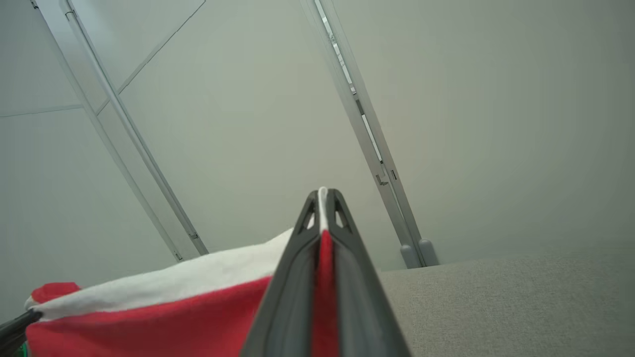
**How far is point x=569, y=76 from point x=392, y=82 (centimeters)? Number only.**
37.5

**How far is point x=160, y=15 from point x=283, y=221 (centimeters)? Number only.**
84.8

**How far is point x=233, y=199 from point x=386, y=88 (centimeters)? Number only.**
72.0

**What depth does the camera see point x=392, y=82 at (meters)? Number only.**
0.645

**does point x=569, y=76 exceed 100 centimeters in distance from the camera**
no

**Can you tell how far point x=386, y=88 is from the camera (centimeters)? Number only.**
65.5

